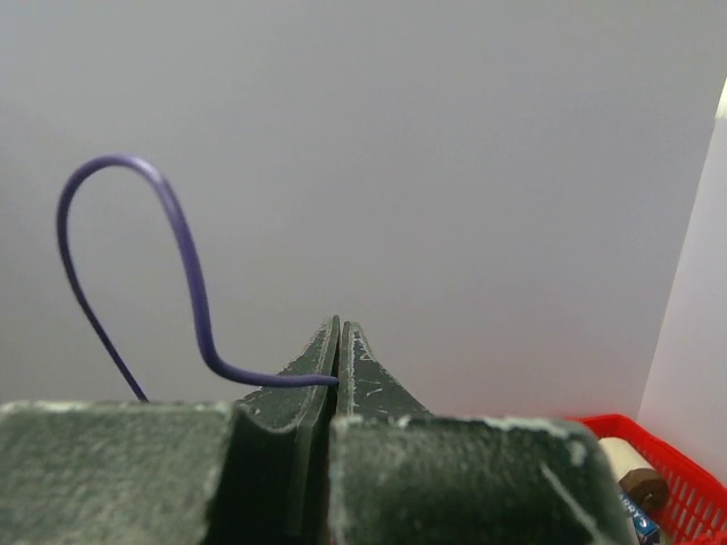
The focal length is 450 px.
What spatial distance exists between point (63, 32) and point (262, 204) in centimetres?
31.8

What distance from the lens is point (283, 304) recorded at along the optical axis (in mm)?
723

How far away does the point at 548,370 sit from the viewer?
904 millimetres

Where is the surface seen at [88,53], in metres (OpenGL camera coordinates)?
(-0.345, 0.279, -0.554)

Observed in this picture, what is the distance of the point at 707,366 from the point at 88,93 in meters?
1.130

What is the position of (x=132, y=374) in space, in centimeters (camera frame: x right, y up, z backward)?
(-35.7, -15.3, -68.6)

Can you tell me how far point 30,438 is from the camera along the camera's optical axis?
32 millimetres

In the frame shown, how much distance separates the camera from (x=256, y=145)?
0.638m

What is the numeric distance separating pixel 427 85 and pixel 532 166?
0.761ft

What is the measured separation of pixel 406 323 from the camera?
79.1 cm

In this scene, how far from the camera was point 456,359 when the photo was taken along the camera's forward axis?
0.841m

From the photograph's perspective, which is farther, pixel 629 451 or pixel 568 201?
pixel 629 451

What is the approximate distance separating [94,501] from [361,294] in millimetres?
723

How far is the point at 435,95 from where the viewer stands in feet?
2.230

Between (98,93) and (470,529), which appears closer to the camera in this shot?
(470,529)

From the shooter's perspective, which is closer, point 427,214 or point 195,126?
point 195,126

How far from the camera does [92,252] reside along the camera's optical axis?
0.619 m
